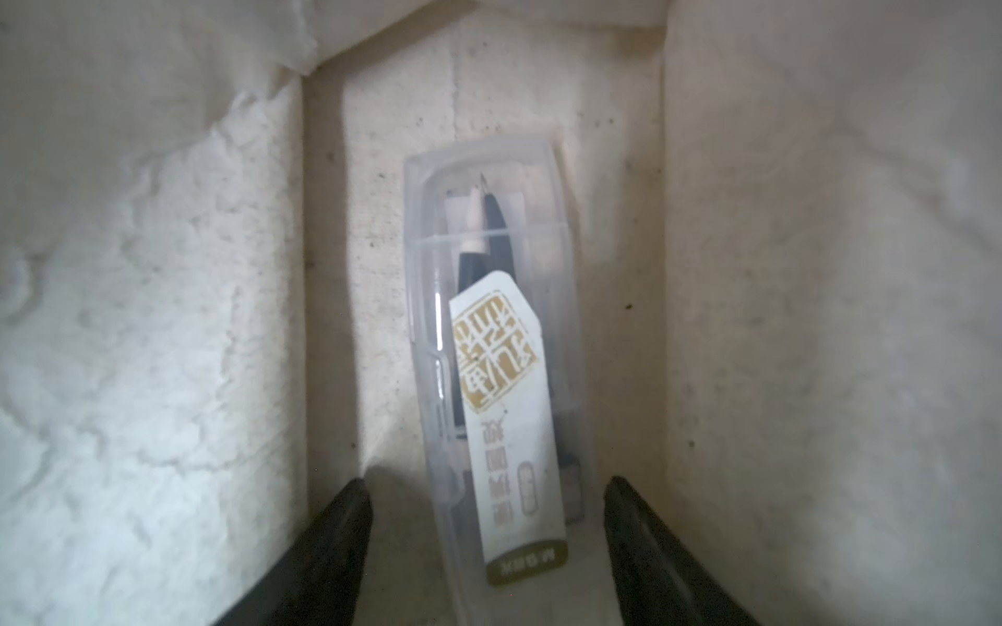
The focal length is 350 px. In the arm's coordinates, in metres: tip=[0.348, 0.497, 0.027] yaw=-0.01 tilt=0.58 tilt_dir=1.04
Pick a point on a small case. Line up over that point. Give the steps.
Small case: pixel (488, 253)
Going straight down, the gripper lands at: (490, 503)
Gap right in the picture ≈ -0.001 m
Gap up in the picture ≈ 0.065 m
Picture right, in the arm's axes = (cos(yaw), sin(yaw)) = (cos(-0.01), sin(-0.01)) = (1.000, -0.010)
Picture up, in the arm's axes = (-sin(yaw), cos(yaw)) = (0.010, 1.000)
Move = gap right * picture right + gap up * picture up = -0.001 * (1.000, -0.010) + 0.065 * (0.010, 1.000) = (0.000, 0.065) m
Goal = tip + move = (0.348, 0.497) + (0.000, 0.065) = (0.348, 0.562) m
Length of the move = sqrt(0.000^2 + 0.065^2) = 0.065 m
Lined up before the move (within 0.02 m)? 0.065 >= 0.02, so no
